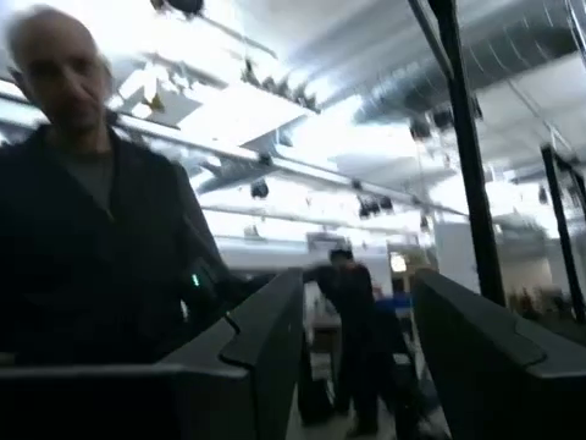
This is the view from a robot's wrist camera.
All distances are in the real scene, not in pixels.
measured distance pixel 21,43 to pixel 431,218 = 5.13 metres
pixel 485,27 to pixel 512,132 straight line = 2.36 metres
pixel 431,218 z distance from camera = 5.27 metres
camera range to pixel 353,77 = 2.74 metres
